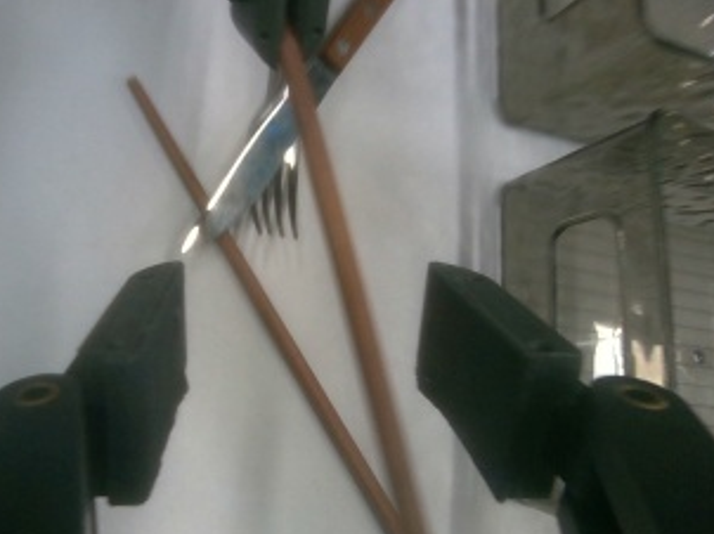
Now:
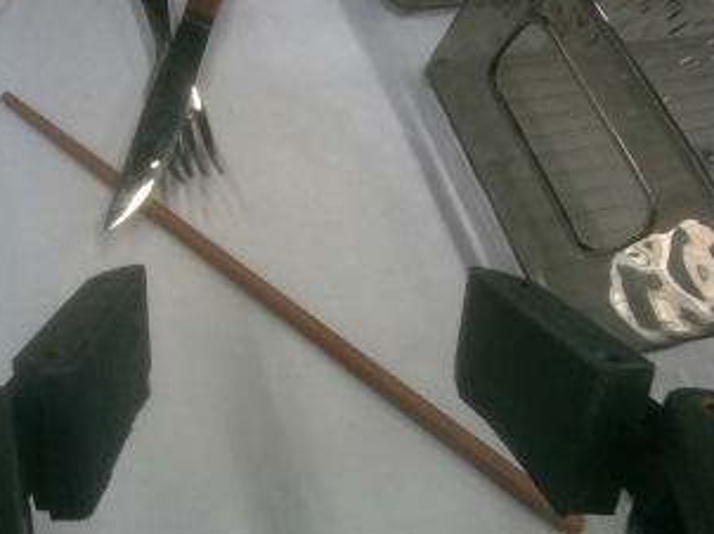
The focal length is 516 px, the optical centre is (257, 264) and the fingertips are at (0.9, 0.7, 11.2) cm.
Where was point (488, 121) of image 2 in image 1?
[533, 258]
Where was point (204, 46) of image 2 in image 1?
[324, 94]
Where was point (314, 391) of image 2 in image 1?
[294, 441]
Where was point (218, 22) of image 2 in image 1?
[344, 75]
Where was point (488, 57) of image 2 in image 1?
[559, 219]
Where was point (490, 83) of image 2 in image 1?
[551, 240]
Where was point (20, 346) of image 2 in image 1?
[83, 335]
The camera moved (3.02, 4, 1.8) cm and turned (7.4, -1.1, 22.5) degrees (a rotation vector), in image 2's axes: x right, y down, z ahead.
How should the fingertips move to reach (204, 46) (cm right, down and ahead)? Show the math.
Same point in image 1: (324, 94)
Lens distortion: small
With the camera's turn undone = (324, 94) rotated by (-7.4, 1.1, -22.5) degrees = (276, 150)
Parallax in y = 150 - 46 = 104 px
Pixels from centre = 150 - 264 = -114 px
Depth = (focal length * move down - pixels from centre * move ahead) / parallax = (516 * 4 - (-114) * 1.8) / 104 = (2064 - (-205.2)) / 104 = 2269.2 / 104 = 21.8 cm
Right of the camera = (x - centre x) * depth / focal length = (204 - 257) * 21.8 / 516 = -2.2 cm
Down from the camera = (y - centre y) * depth / focal length = (46 - 264) * 21.8 / 516 = -9.2 cm
Offset = (right, down, depth) - fingertips = (-2.2, -9.2, 21.8) - (0.9, 0.7, 11.2) = (-3.1, -9.9, 10.6) cm
Between the fingers? no
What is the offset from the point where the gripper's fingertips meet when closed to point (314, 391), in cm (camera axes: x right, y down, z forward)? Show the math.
Same point in image 1: (294, 441)
Lens distortion: small
With the camera's turn undone = (294, 441) rotated by (-7.4, 1.1, -22.5) degrees = (388, 486)
Parallax in y = 486 - 391 = 95 px
Pixels from centre = 486 - 264 = 222 px
Depth = (focal length * move down - pixels from centre * move ahead) / parallax = (516 * 4 - 222 * 1.8) / 95 = (2064 - 399.6) / 95 = 1664.4 / 95 = 17.5 cm
Right of the camera = (x - centre x) * depth / focal length = (314 - 257) * 17.5 / 516 = 1.9 cm
Down from the camera = (y - centre y) * depth / focal length = (391 - 264) * 17.5 / 516 = 4.3 cm
Offset = (right, down, depth) - fingertips = (1.9, 4.3, 17.5) - (0.9, 0.7, 11.2) = (1.0, 3.6, 6.3) cm
Between the fingers? no
